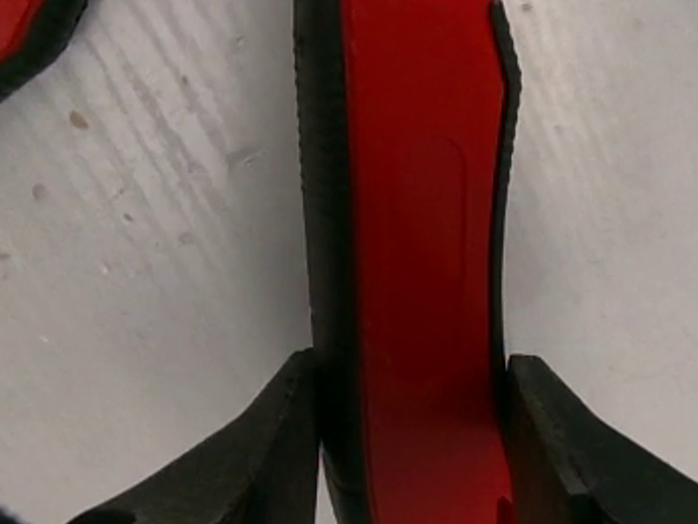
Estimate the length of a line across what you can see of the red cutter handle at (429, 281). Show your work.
Real size ~ 3.0 cm
Edge pixels: (311, 287), (500, 278)
Apparent size = sqrt((500 - 311)**2 + (287 - 278)**2) = 189 px
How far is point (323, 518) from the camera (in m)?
0.18
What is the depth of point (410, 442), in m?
0.13
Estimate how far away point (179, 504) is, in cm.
7.9
